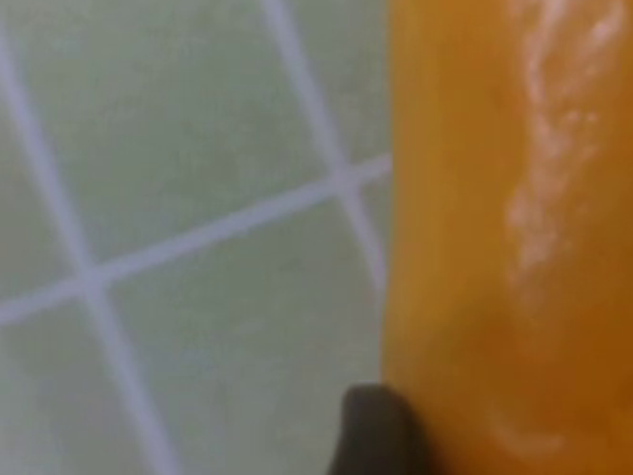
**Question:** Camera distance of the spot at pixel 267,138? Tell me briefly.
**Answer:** That's 170mm.

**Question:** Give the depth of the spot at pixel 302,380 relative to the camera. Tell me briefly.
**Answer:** Looks like 170mm.

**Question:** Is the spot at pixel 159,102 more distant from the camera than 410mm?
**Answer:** no

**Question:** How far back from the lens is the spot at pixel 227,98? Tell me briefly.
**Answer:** Roughly 171mm.

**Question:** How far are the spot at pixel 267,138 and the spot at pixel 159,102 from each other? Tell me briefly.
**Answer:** It comes to 17mm.

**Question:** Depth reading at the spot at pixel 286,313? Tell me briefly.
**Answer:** It's about 170mm away.

